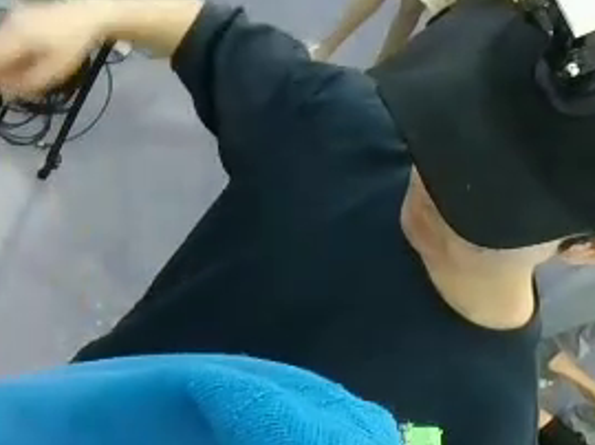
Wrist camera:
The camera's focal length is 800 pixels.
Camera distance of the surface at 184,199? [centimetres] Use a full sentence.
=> The camera is separated from the surface at 184,199 by 243.5 centimetres.
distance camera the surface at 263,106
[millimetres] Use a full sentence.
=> The surface at 263,106 appears at a camera distance of 854 millimetres.
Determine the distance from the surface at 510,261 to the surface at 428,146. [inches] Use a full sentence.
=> Measured in 3D, the distance from the surface at 510,261 to the surface at 428,146 is 6.6 inches.
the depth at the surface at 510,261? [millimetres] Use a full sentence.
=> The z-distance from the camera to the surface at 510,261 is 651 millimetres.
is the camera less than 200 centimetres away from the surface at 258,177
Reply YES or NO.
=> YES
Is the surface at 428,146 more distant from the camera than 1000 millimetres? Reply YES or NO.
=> NO
